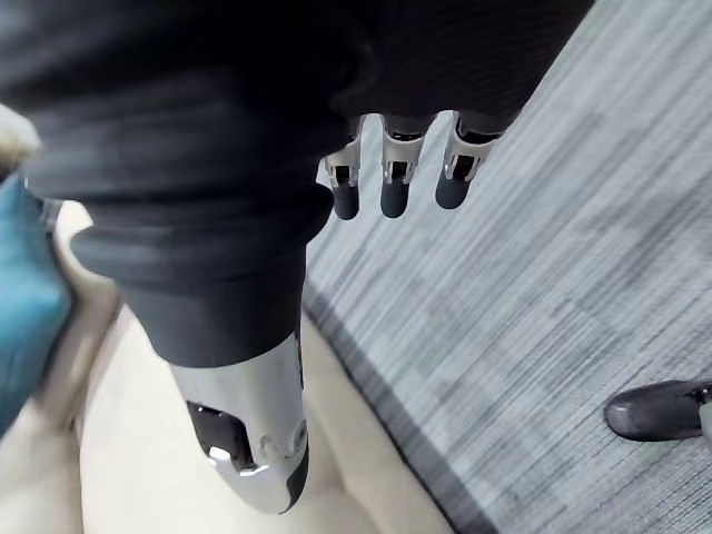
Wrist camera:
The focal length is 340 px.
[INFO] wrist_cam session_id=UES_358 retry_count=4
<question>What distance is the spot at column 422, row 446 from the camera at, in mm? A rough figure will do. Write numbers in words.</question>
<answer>six hundred thirteen millimetres</answer>
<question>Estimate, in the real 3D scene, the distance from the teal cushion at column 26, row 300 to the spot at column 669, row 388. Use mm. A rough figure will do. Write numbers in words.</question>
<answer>one thousand forty-seven millimetres</answer>
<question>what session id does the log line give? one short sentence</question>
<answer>The session id is UES_358.</answer>
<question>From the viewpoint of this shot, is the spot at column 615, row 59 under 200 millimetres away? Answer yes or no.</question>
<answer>no</answer>
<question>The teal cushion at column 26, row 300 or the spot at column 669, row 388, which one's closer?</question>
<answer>the spot at column 669, row 388</answer>
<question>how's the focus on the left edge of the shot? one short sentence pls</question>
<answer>The left edge is blurry and out of focus.</answer>
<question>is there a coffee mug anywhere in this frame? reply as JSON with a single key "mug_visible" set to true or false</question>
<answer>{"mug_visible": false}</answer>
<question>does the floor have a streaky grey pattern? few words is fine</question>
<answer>Yes, streaky grey.</answer>
